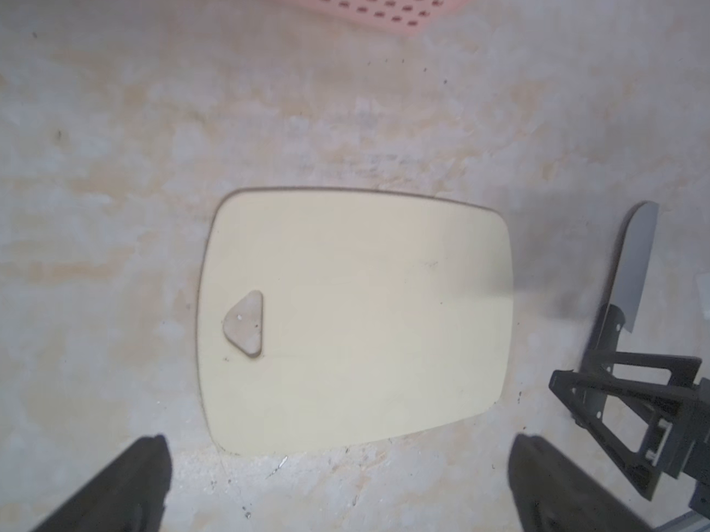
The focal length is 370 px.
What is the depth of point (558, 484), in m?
0.07
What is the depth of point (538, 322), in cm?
38.2
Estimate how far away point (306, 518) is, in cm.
29.4
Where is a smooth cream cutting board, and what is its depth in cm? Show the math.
Position in the image: (380, 275)
Edges: (355, 191), (355, 442)
Size in the image = 442 - 191 = 251 px
Physical size ≈ 19.4 cm
Depth = focal length × physical size / size in the image = 370 × 19.4 / 251 = 28.6 cm
